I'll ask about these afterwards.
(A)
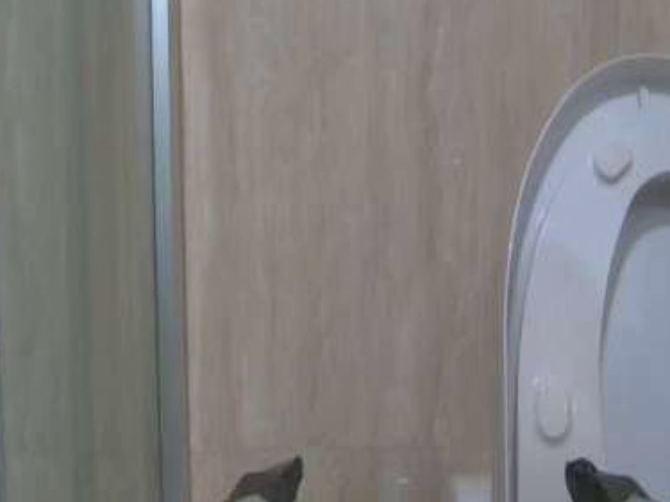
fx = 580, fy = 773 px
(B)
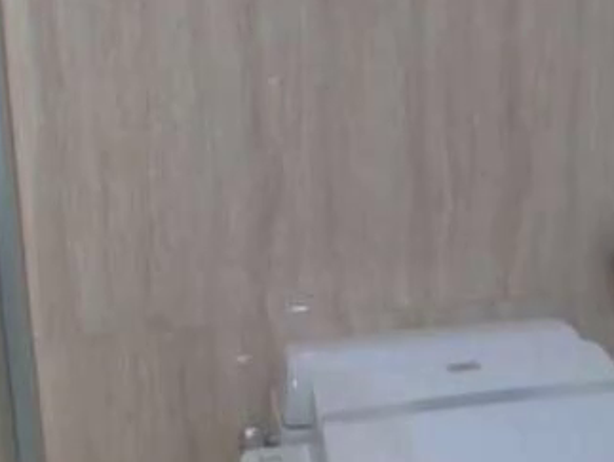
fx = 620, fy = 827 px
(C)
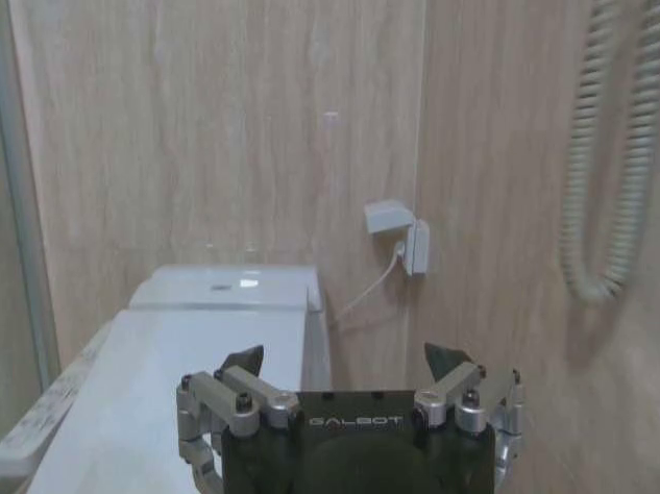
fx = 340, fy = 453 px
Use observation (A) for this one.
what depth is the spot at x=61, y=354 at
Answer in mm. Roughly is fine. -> about 846 millimeters
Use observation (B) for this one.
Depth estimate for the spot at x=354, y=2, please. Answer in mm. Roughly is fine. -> about 961 millimeters
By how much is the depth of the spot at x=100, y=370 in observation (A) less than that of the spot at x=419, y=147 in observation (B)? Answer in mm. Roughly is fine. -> 168 millimeters
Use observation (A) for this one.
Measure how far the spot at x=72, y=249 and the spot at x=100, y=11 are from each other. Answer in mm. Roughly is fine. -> about 249 millimeters
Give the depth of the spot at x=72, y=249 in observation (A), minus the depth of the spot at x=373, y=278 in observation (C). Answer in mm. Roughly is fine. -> -156 millimeters
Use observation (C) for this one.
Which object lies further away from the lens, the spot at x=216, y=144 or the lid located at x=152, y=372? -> the spot at x=216, y=144
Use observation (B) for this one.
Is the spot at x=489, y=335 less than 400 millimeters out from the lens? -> no
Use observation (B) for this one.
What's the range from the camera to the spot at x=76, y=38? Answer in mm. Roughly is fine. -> about 911 millimeters
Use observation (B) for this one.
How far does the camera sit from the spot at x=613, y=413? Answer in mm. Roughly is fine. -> about 705 millimeters
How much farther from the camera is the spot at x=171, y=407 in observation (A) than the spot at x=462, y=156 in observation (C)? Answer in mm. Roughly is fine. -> 202 millimeters
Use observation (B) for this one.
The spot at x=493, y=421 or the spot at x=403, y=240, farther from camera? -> the spot at x=403, y=240
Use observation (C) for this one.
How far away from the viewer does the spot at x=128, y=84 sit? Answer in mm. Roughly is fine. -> about 912 millimeters
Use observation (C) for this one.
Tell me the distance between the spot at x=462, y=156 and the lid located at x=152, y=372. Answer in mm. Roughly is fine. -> about 641 millimeters
